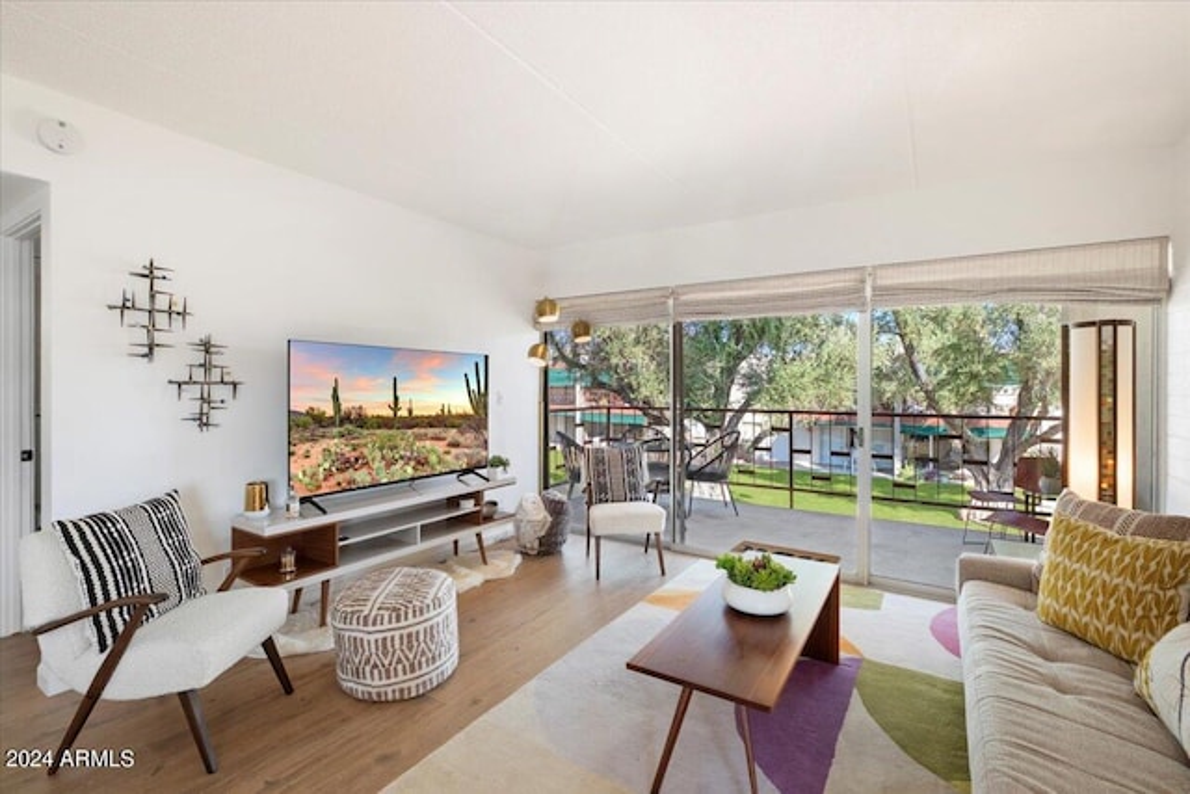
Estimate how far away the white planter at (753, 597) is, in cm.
205.7
